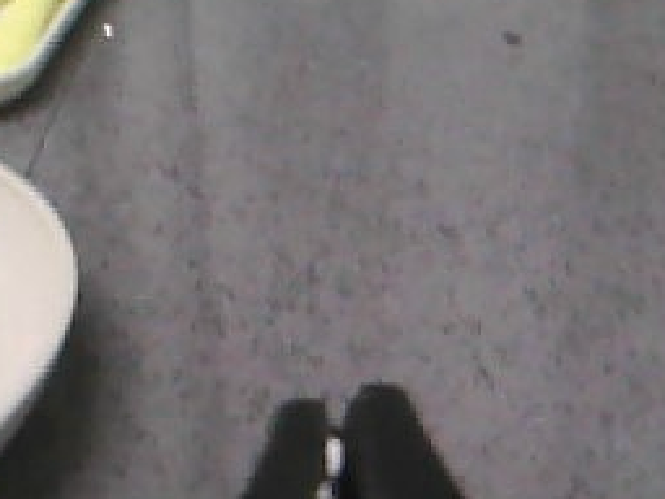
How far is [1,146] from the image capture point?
0.399 meters

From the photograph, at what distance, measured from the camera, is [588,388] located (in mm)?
301

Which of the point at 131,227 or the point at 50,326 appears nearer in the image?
the point at 50,326

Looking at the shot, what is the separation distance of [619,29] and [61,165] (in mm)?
264

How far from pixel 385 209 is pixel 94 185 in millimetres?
86

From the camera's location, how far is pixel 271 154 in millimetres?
405

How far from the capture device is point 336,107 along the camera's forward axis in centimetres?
44.3

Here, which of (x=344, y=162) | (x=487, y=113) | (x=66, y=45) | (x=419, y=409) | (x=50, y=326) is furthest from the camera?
(x=66, y=45)

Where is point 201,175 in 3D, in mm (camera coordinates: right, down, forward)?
(-40, -23, 388)

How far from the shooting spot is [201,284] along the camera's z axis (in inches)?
13.02

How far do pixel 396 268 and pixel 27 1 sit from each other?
218 mm

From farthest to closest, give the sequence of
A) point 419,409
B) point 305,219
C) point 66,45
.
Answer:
1. point 66,45
2. point 305,219
3. point 419,409

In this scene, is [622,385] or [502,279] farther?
[502,279]

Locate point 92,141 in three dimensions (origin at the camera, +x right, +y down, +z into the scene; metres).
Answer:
(-0.077, -0.034, 0.407)

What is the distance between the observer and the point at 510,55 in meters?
0.502

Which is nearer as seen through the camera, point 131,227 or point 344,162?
point 131,227

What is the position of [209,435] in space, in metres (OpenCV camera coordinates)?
(-0.026, 0.039, 0.276)

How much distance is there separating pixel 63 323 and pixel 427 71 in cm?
25.5

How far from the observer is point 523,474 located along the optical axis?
0.271 m

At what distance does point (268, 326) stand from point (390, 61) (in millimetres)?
201

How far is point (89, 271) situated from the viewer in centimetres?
33.4

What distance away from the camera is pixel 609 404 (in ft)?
0.967

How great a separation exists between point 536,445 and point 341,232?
103 mm
